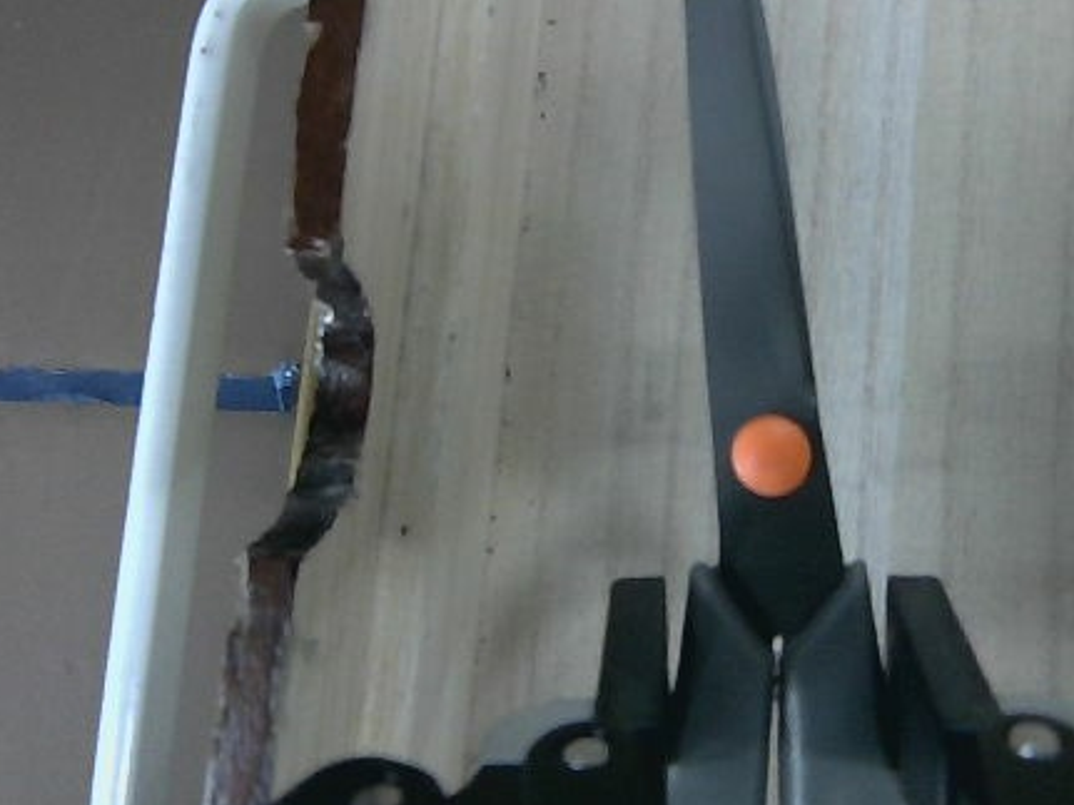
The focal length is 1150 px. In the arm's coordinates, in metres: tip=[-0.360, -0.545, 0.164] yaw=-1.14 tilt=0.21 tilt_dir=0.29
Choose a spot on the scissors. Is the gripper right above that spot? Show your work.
Scissors: pixel (741, 265)
Going straight down, the gripper lands at: (773, 654)
Offset right in the picture ≈ -0.005 m
Offset up in the picture ≈ 0.054 m
Picture right, in the arm's axes = (cos(yaw), sin(yaw)) = (cos(-1.14), sin(-1.14)) = (0.418, -0.909)
Picture up, in the arm's axes = (-sin(yaw), cos(yaw)) = (0.909, 0.418)
Move = offset right × picture right + offset up × picture up = -0.005 × (0.418, -0.909) + 0.054 × (0.909, 0.418) = (0.047, 0.027) m
New position = tip + move = (-0.360, -0.545) + (0.047, 0.027) = (-0.313, -0.518) m
Distance to move = √(0.047² + 0.027²) = 0.054 m
Lined up (within 0.02 m)? 0.054 ≥ 0.02, so no
